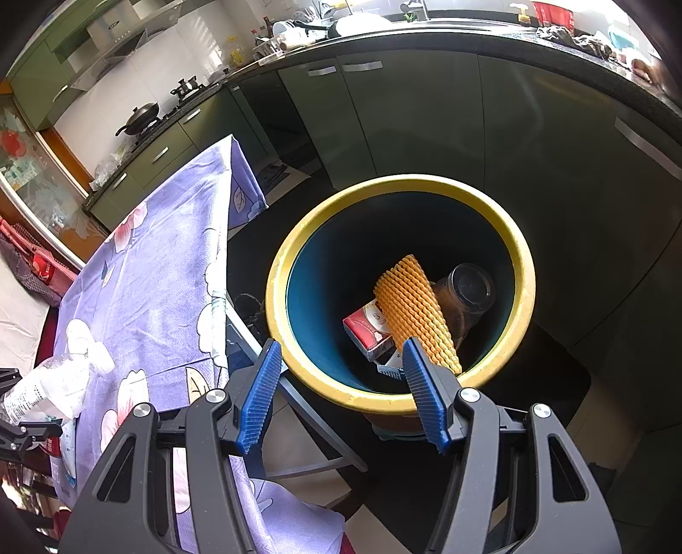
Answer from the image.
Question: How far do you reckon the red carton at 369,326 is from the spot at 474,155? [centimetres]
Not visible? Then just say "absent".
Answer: Around 41.9 centimetres.

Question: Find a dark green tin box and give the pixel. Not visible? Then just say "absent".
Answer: absent

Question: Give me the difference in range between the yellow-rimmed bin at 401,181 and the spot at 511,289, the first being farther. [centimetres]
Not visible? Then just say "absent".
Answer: Around 7.9 centimetres.

